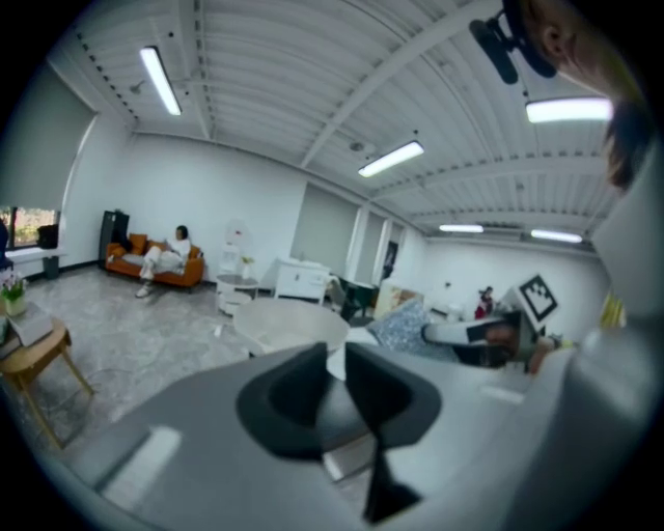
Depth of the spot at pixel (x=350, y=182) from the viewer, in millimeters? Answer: 3280
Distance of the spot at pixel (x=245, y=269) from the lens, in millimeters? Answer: 2029
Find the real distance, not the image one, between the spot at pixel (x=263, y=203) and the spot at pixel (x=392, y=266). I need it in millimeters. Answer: 3832
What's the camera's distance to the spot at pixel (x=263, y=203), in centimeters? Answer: 268.9
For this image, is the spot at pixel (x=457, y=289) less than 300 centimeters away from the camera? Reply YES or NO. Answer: NO
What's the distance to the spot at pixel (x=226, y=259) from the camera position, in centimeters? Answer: 226.1
